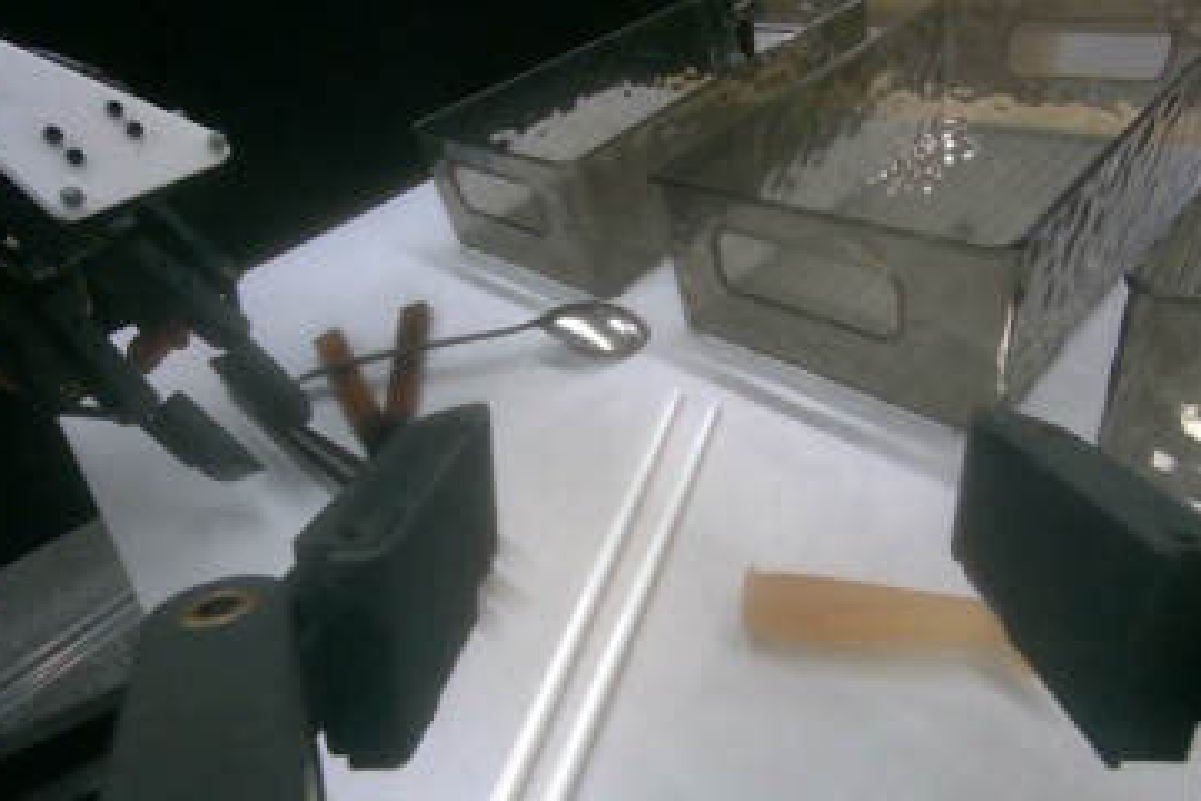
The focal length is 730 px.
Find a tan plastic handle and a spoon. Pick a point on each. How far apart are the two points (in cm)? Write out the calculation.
Tan plastic handle: pixel (805, 609), depth ≈ 20.4 cm
Spoon: pixel (598, 328), depth ≈ 35.9 cm
Gap across the image ≈ 11.8 cm
Depth gap = 35.9 − 20.4 = 15.5 cm
Distance = √(gap across the image² + depth gap²) = √(11.8² + 15.5²) = 19.5 cm
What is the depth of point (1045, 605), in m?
0.081
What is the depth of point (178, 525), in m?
0.309
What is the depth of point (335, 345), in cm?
39.3
